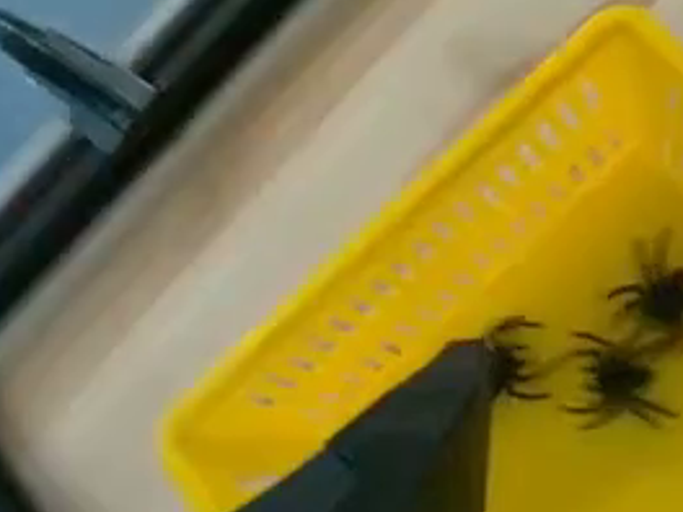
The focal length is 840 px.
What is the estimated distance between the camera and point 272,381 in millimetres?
219

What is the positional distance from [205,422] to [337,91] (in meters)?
0.119

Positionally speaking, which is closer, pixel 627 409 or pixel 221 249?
pixel 627 409

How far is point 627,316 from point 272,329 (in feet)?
0.307

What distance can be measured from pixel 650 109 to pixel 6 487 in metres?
0.231

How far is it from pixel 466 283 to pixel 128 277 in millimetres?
125

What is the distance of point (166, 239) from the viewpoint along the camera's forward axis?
0.975 ft

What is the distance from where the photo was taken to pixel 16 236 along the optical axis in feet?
0.989

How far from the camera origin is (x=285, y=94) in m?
0.289

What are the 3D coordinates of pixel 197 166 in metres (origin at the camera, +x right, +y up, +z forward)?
(-0.046, 0.030, 0.298)

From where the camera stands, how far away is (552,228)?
232 mm

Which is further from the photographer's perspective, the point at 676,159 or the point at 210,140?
the point at 210,140

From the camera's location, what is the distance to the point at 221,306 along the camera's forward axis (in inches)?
11.11

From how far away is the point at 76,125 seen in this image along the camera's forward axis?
0.289 meters

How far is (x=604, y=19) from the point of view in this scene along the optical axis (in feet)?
0.601

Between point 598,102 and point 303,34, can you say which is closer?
point 598,102

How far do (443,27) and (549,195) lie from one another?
0.077 metres

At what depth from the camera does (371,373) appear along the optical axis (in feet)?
0.787

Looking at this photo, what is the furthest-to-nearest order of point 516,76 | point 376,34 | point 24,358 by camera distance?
1. point 24,358
2. point 376,34
3. point 516,76

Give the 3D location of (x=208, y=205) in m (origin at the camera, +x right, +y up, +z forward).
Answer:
(-0.042, 0.017, 0.293)

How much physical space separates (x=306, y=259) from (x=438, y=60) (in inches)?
2.97

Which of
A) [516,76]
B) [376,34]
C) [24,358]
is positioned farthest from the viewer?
[24,358]

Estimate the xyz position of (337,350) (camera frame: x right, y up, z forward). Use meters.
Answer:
(0.000, -0.024, 0.222)
